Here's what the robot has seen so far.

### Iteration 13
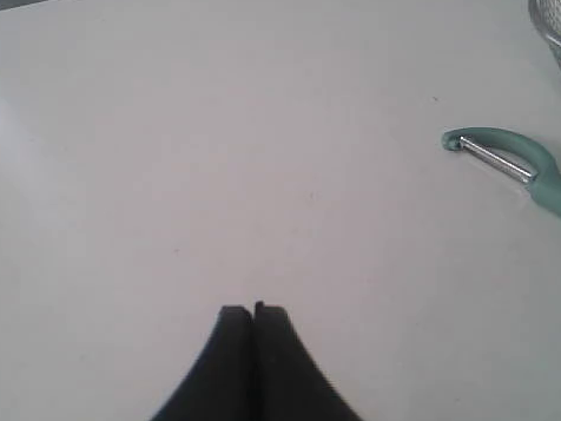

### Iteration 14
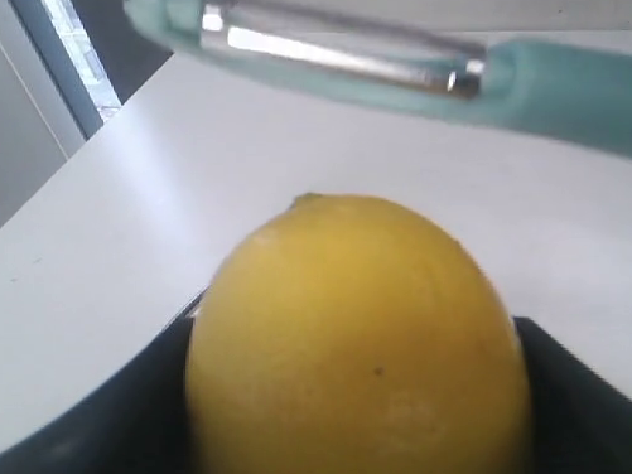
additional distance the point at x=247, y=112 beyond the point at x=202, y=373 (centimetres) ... 60.6
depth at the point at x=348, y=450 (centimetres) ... 8.2
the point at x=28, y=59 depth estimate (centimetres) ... 84.1
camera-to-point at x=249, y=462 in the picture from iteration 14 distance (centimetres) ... 8.6
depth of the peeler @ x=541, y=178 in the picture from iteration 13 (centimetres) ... 32.8
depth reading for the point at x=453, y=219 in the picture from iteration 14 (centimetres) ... 50.5
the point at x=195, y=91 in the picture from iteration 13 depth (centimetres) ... 47.6
